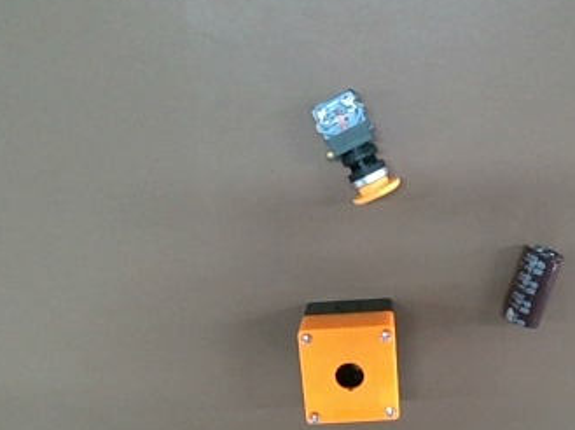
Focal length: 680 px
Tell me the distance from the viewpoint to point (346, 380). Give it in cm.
51.2
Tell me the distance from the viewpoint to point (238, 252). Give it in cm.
55.5
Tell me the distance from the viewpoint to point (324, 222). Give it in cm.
54.0
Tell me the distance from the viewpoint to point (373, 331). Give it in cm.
49.1
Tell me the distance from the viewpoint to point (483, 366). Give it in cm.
55.0
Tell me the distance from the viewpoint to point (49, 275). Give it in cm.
58.0
